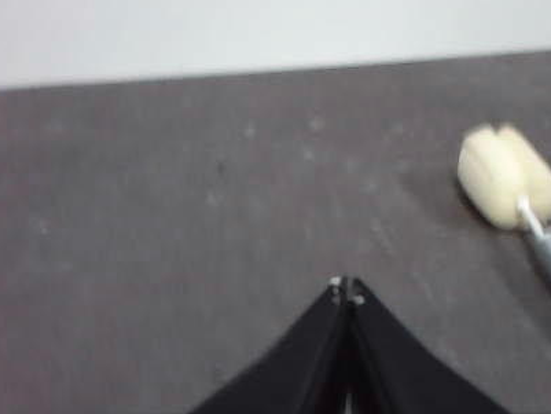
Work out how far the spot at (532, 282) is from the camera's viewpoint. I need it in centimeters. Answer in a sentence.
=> The depth of the spot at (532, 282) is 36.3 cm.
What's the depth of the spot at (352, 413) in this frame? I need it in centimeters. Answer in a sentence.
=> The camera sees the spot at (352, 413) at a depth of 12.2 cm.
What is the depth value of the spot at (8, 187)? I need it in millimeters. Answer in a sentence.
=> The estimated depth of the spot at (8, 187) from the camera is 526 mm.
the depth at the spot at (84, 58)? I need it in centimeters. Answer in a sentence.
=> From the lens, the spot at (84, 58) is about 75.2 cm away.
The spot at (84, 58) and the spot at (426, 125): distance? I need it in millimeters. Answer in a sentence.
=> distance from the spot at (84, 58) to the spot at (426, 125) is roughly 413 mm
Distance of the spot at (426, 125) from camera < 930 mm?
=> Yes
